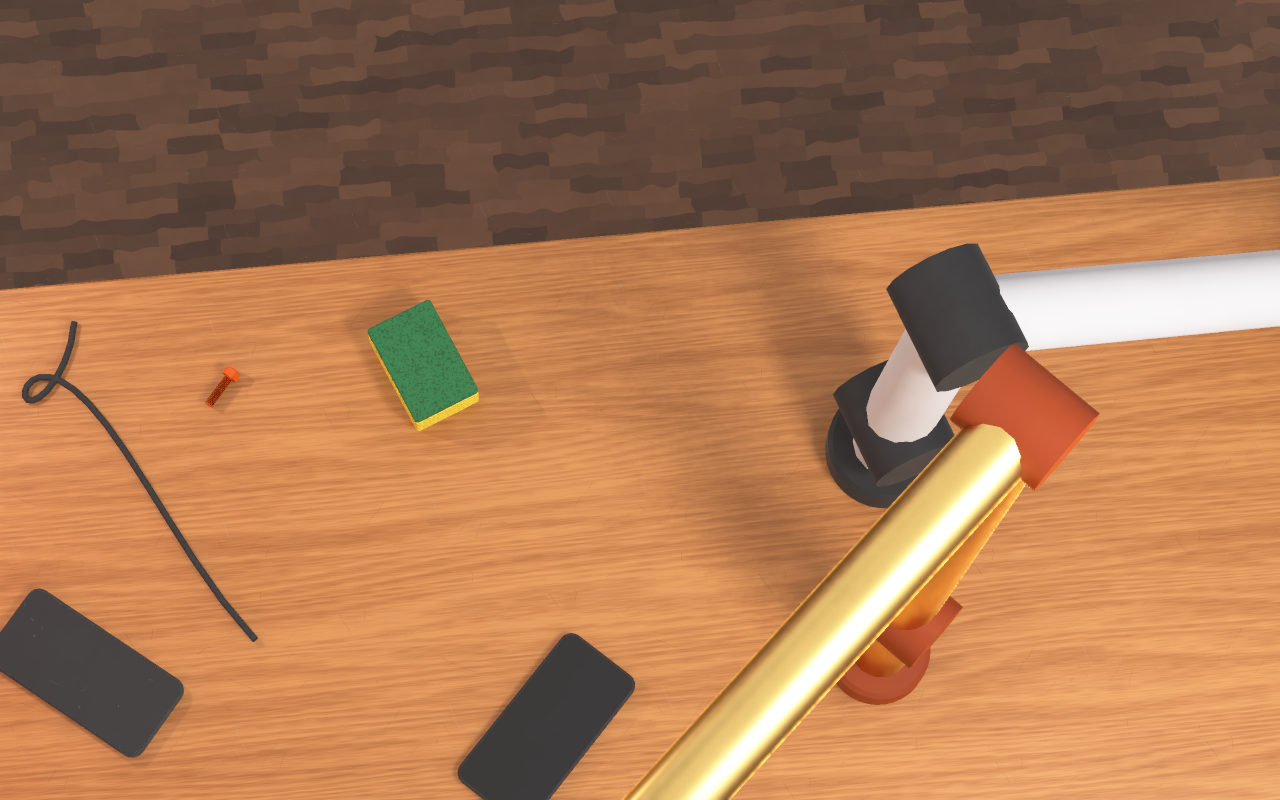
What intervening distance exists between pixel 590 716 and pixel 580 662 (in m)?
0.046

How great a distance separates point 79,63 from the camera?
11.340 ft

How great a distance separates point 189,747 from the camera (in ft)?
7.827

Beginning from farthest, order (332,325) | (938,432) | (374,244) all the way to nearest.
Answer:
1. (374,244)
2. (332,325)
3. (938,432)

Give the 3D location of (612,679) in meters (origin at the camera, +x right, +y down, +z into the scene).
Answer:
(-0.023, 0.233, 2.401)

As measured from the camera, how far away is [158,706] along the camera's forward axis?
7.828ft

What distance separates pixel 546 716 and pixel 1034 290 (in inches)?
22.50

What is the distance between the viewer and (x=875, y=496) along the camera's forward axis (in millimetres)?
2424

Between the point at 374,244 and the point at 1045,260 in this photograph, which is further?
the point at 374,244

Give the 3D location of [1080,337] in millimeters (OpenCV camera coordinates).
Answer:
(327, -46, 2140)

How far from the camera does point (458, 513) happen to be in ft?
8.022

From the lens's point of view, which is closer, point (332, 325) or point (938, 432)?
point (938, 432)

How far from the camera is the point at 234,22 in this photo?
347.5 cm

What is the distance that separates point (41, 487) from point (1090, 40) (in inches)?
61.93

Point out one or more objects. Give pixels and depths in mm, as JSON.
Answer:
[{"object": "sponge", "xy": [423, 365], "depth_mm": 2445}]

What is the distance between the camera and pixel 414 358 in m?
2.446

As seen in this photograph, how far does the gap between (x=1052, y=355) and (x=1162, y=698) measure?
310 millimetres

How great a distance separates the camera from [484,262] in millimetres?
2506
